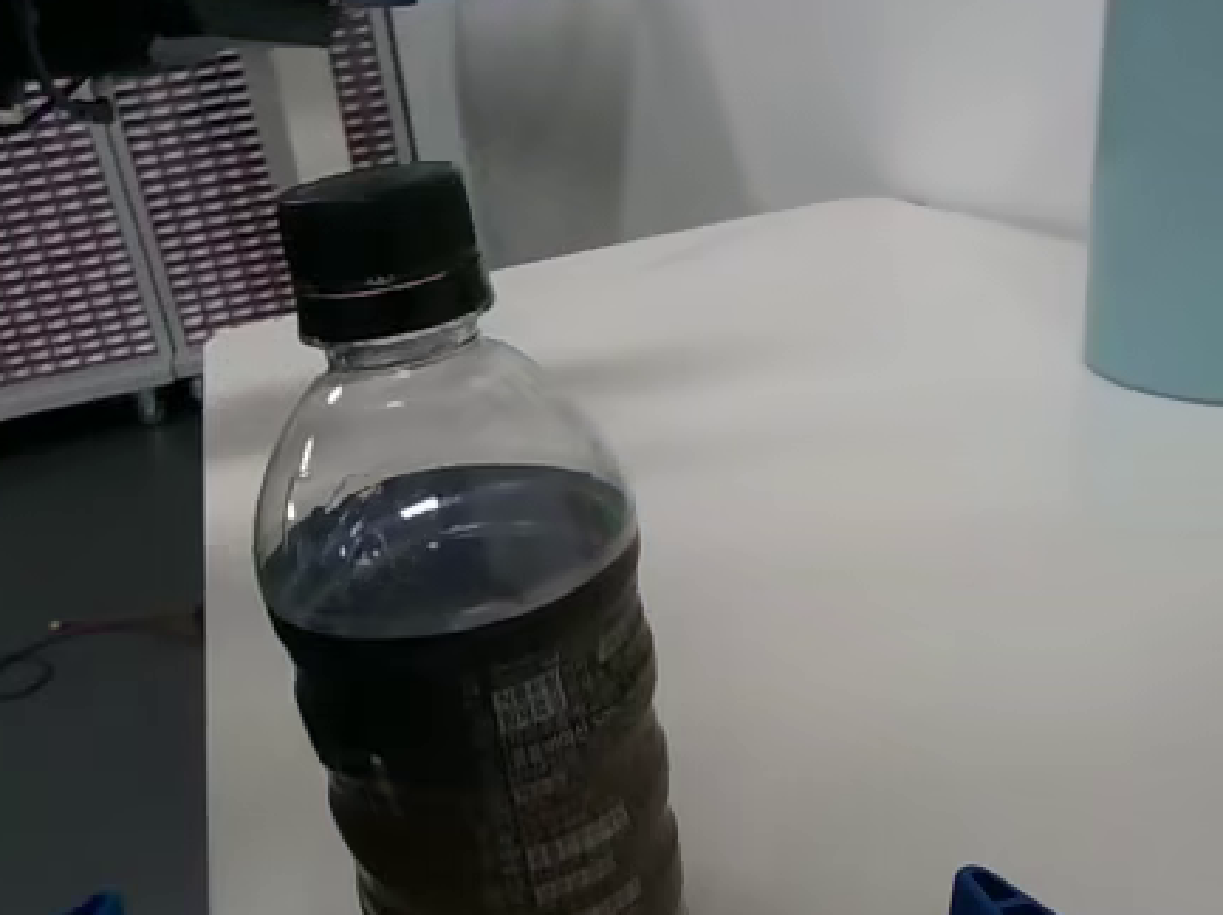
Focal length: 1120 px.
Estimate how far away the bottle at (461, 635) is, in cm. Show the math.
True size ≈ 6.3 cm
Edges: (290, 659), (642, 610)
Size in the image = √((642 - 290)² + (659 - 610)²) = 355 px
Distance = focal length · true size / size in the image = 1120 · 6.3 / 355 = 19.9 cm
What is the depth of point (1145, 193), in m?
0.482
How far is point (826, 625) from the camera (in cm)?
38.1
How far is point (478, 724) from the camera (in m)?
0.185
